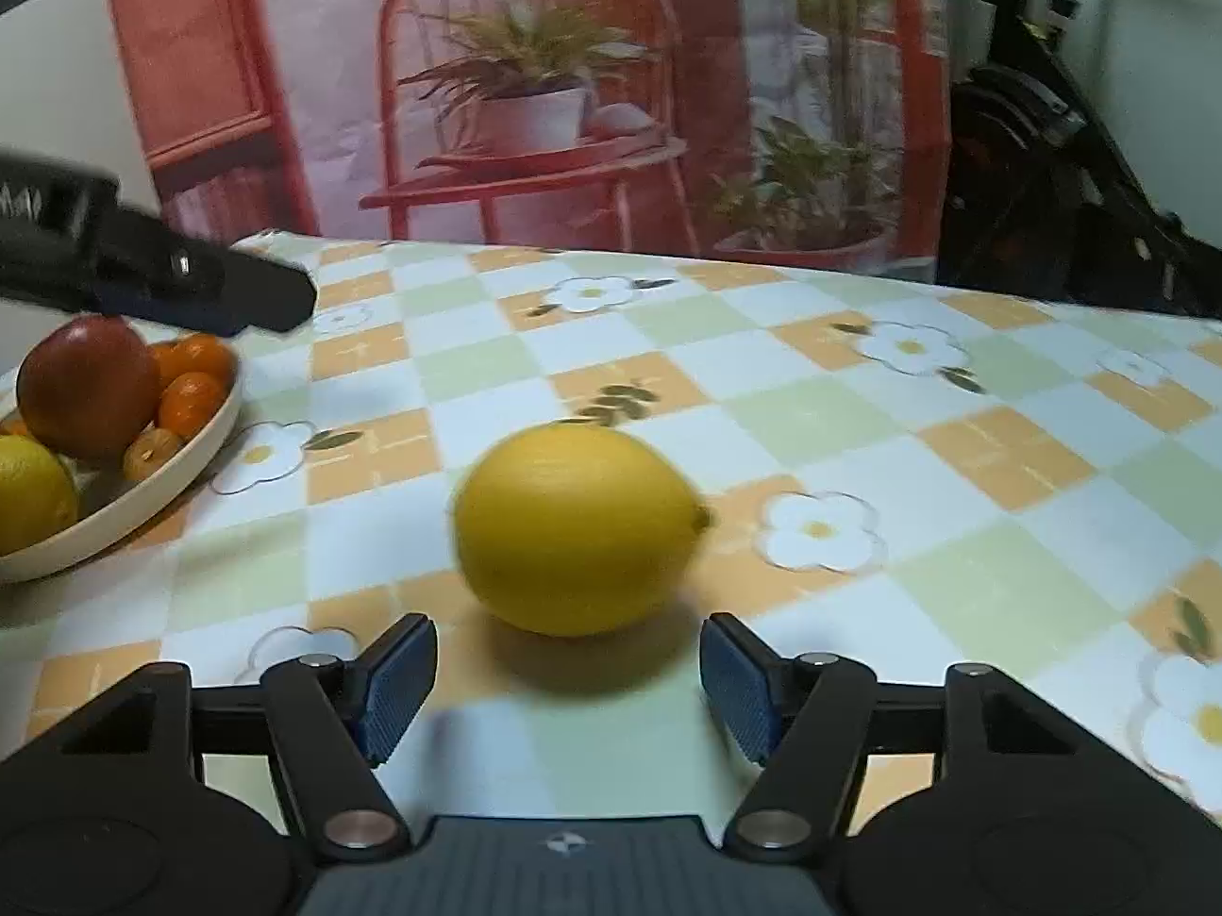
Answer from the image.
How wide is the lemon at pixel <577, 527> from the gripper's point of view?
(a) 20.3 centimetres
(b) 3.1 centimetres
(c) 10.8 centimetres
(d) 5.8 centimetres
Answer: d
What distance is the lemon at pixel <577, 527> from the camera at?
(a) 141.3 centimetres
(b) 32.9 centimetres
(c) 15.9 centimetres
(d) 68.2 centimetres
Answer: c
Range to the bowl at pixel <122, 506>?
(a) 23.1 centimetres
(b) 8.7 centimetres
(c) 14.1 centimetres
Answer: a
